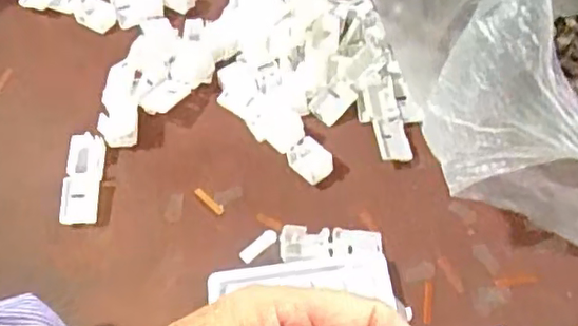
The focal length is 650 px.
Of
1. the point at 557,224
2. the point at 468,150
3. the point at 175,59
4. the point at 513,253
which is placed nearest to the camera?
the point at 468,150

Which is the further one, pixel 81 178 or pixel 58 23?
pixel 58 23

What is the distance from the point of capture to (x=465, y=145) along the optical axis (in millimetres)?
294

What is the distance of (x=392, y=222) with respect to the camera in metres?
0.37

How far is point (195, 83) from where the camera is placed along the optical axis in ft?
1.35

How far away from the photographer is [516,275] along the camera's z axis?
1.165ft

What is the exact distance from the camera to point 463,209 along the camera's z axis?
0.37m

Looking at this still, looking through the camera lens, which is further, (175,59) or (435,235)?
(175,59)

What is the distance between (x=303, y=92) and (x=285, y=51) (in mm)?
33

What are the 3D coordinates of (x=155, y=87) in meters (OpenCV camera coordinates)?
(-0.083, -0.047, 0.403)

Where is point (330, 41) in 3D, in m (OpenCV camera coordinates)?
(0.027, -0.077, 0.414)

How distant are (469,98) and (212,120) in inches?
6.83

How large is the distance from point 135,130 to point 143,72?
0.144ft

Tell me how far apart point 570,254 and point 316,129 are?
163 millimetres

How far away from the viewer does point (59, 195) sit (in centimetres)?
37.7

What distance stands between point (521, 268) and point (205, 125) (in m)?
0.20

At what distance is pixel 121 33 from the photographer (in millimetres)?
445

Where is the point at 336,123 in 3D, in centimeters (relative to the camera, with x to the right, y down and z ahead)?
(3.0, -2.4, 40.7)

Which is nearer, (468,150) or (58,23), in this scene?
(468,150)

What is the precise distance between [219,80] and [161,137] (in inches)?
2.00

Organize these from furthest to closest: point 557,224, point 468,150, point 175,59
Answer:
point 175,59
point 557,224
point 468,150

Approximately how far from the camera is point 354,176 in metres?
0.39

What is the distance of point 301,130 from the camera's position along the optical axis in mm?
395
